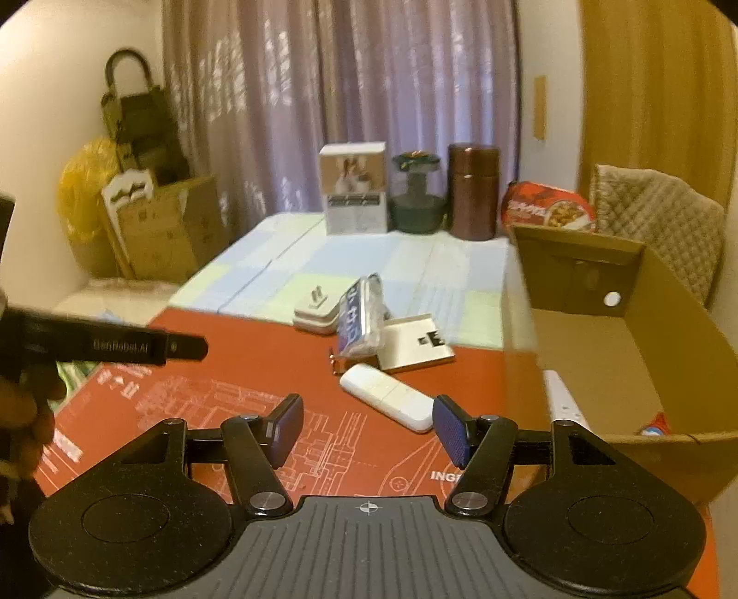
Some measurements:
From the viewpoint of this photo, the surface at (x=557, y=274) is 43.0 cm away.
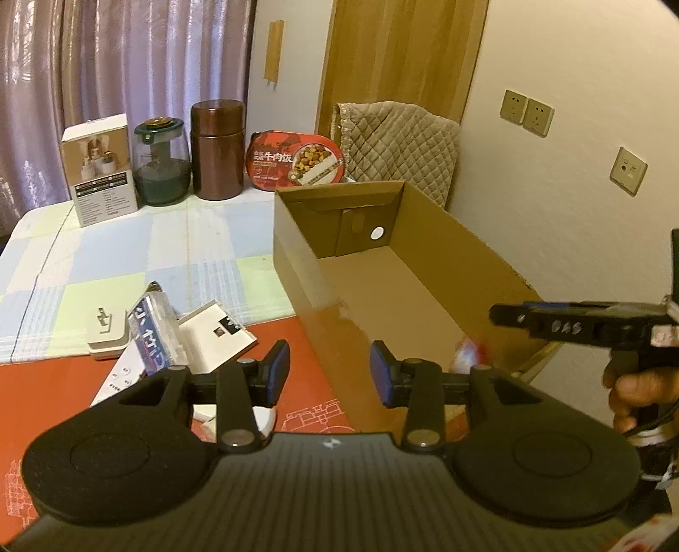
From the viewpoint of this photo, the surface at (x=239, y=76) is 120.8 cm away.
